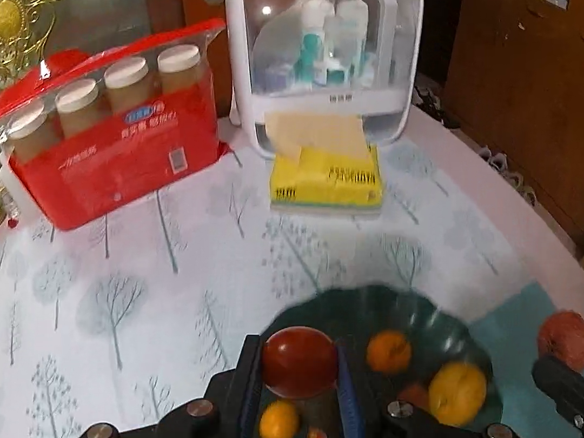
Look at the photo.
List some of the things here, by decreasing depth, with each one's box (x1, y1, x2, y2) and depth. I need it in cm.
- yellow tissue pack: [267, 114, 383, 213]; 37.1 cm
- yellow box: [270, 146, 383, 211]; 36.9 cm
- yellow lemon: [428, 362, 487, 427]; 22.4 cm

